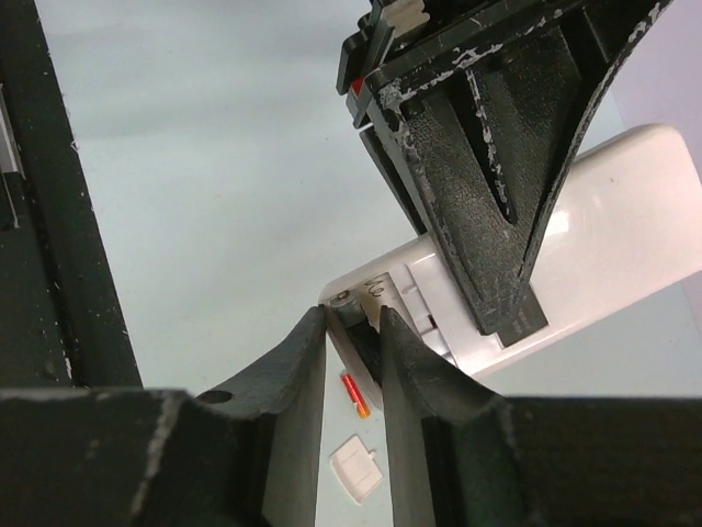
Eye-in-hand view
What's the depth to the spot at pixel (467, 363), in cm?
14.5cm
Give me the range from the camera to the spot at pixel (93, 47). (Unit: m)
0.357m
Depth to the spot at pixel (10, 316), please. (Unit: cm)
29.9cm
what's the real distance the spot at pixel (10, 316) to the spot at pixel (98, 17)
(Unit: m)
0.257m
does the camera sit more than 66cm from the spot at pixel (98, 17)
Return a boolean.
False
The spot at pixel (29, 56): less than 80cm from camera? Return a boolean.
True
